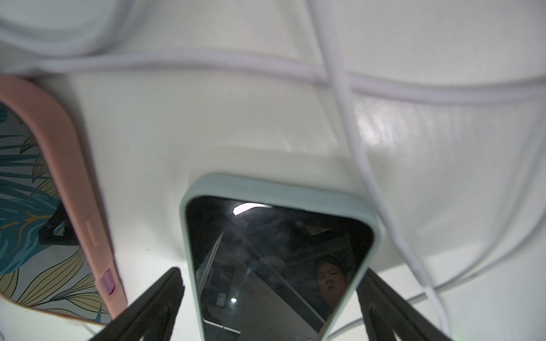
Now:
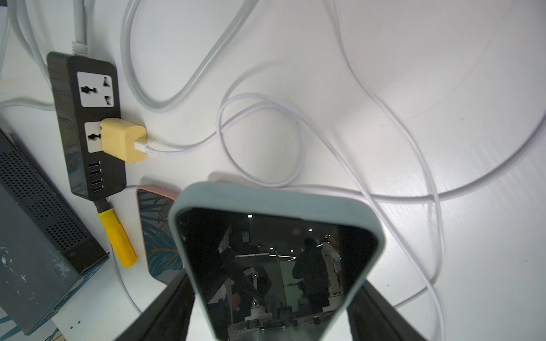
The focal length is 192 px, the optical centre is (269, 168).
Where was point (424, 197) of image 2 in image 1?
[530, 80]
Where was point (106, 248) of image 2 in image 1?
out of view
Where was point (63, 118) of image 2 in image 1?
out of view
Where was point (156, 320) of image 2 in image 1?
on the gripper
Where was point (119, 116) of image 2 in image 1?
out of view
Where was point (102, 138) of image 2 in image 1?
out of view
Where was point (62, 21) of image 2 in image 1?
out of view
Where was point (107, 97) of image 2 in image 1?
out of view
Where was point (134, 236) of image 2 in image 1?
out of view
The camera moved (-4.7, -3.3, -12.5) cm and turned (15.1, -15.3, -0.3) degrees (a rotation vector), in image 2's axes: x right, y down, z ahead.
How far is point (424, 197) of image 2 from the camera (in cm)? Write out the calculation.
In image 1: (530, 80)
Lens distortion: small, but non-square pixels can throw off triangulation
Depth by eye ≈ 16.0 cm
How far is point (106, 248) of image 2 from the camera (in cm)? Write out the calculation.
In image 1: out of view, so can't triangulate
Depth by eye ≈ 34.7 cm
